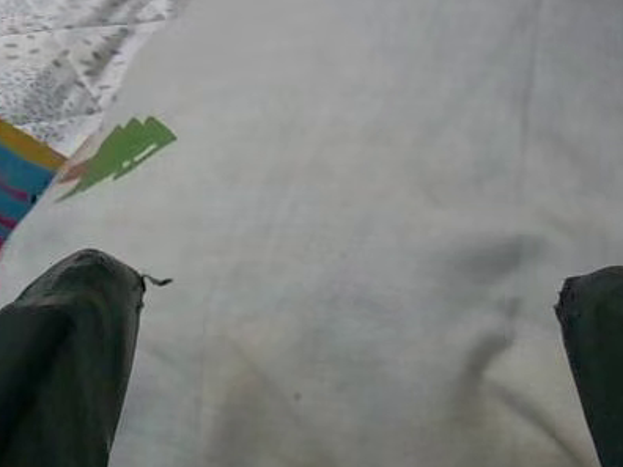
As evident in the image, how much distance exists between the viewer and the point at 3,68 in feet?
1.452

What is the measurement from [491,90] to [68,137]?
0.300 m

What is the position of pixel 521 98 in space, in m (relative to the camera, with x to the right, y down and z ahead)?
(0.063, -0.040, 0.192)

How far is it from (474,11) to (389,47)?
0.113 feet

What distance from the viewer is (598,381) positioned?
90mm

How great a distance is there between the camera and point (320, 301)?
0.164 m

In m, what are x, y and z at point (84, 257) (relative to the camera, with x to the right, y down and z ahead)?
(-0.034, 0.004, 0.096)

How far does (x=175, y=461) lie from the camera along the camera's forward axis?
16.8 cm

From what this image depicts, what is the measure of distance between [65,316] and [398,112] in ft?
0.461

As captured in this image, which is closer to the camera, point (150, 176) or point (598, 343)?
point (598, 343)

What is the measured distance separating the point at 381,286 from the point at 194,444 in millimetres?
64

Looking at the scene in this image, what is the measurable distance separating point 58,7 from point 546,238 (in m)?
0.474

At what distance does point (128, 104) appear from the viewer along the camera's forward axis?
0.257 m

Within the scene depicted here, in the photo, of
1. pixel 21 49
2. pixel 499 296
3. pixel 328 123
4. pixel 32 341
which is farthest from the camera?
pixel 21 49

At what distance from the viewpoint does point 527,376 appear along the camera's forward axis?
0.146 m

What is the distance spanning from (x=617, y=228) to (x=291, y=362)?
0.088 metres

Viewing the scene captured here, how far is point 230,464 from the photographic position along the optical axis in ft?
0.535

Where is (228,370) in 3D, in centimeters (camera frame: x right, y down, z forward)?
(-2.1, 3.6, 16.5)

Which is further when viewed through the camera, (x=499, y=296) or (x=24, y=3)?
(x=24, y=3)

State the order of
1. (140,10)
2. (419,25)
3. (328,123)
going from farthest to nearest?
(140,10) → (419,25) → (328,123)

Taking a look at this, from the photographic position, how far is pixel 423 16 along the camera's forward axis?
0.740 ft

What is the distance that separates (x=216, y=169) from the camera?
20.0 centimetres
